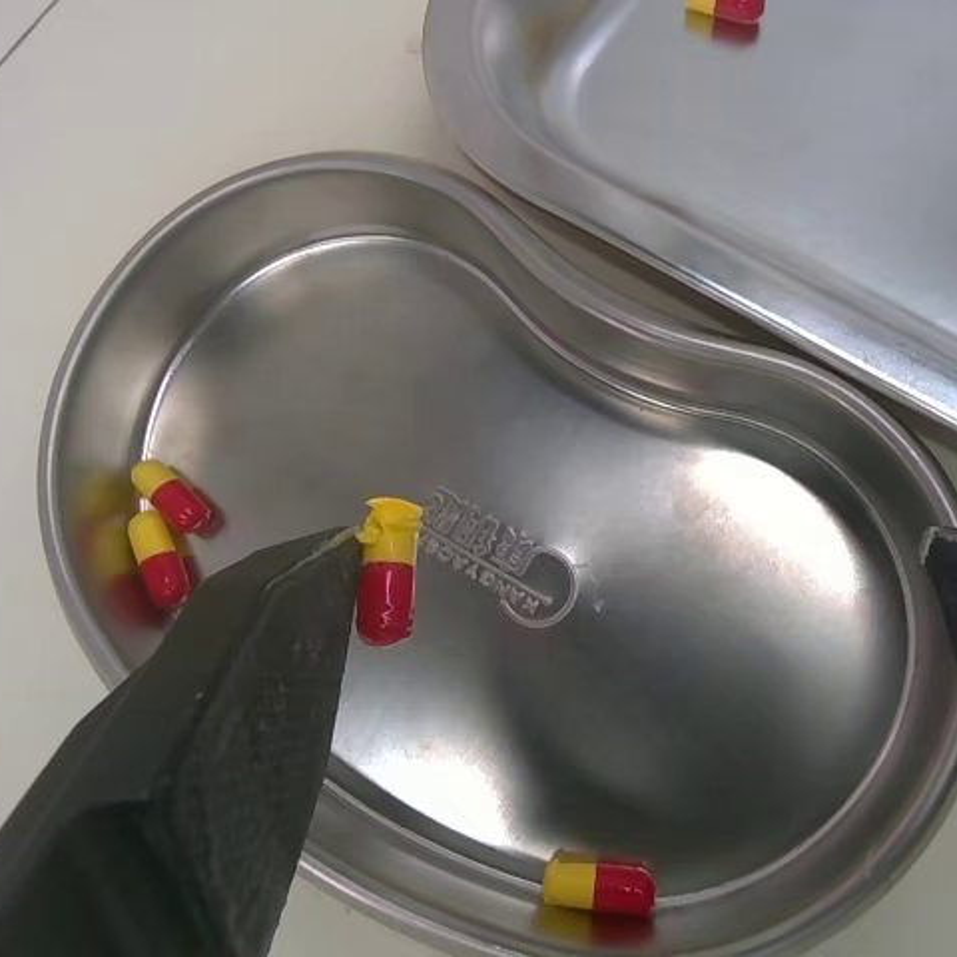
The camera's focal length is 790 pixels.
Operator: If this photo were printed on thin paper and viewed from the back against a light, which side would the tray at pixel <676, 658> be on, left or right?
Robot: Left.
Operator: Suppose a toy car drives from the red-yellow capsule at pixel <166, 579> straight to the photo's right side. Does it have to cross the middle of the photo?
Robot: Yes.
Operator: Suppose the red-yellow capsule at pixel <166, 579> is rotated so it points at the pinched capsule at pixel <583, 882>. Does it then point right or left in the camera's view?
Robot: Right.
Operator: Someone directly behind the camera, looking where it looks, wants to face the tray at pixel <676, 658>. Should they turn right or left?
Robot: Right.
